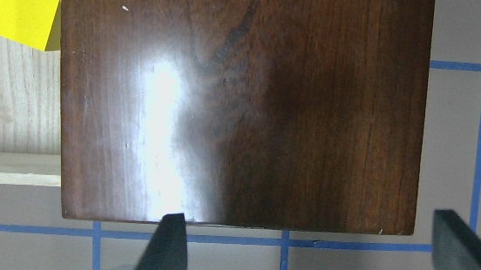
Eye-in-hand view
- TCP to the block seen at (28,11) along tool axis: 16.9 centimetres
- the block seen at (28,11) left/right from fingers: Left: 21.0 centimetres
